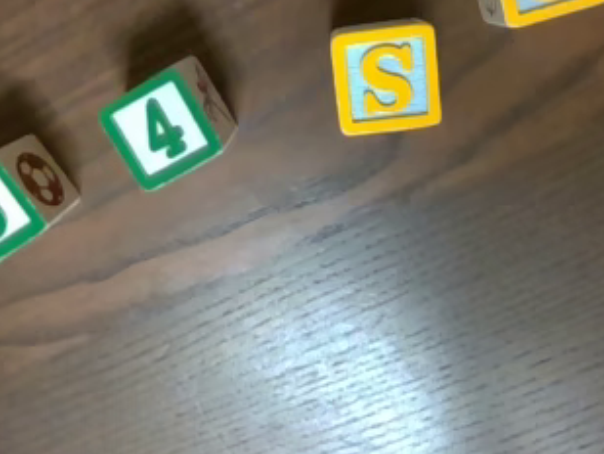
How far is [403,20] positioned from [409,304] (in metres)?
0.107

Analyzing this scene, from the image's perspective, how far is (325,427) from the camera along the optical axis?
0.264 meters

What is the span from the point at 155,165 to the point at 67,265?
0.242 feet

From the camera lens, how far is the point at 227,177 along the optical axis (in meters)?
0.228

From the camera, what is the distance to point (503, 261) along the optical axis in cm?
23.5

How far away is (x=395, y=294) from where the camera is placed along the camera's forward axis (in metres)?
0.241

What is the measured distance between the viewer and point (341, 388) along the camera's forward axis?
257mm

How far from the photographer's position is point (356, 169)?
225 millimetres

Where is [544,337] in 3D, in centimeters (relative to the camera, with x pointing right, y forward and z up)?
(9.1, 24.5, -4.1)

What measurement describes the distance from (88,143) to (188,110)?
56 mm

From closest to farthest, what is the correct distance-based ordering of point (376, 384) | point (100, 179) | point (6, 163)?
point (6, 163)
point (100, 179)
point (376, 384)

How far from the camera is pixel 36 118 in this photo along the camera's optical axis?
0.731 feet

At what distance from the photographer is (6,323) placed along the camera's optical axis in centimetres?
25.4

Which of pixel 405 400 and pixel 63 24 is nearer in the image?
pixel 63 24

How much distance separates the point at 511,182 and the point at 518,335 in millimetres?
61

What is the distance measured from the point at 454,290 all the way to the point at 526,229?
0.034 meters

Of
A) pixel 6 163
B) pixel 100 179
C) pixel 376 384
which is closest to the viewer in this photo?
pixel 6 163

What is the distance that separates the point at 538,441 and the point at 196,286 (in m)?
0.149

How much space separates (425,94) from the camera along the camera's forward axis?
185mm

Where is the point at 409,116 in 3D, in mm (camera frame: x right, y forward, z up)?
(32, 187, 33)

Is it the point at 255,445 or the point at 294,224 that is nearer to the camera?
the point at 294,224

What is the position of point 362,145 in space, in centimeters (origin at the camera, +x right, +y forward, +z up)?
(2.1, 22.2, 2.9)
